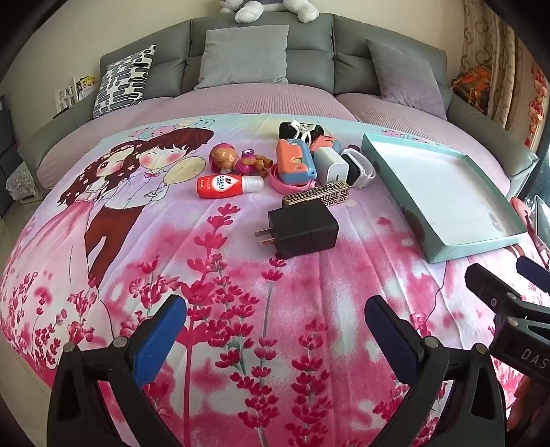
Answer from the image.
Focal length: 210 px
Prompt: To grab the doll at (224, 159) from the side while staying clear of the white charger at (331, 166), approach from its left or right side, camera's view?
(A) right (B) left
Response: (B)

Prompt: Which way in the image should the doll be dragged so it ends up nearer the white charger at (331, 166), right or left?
(A) left (B) right
Response: (B)

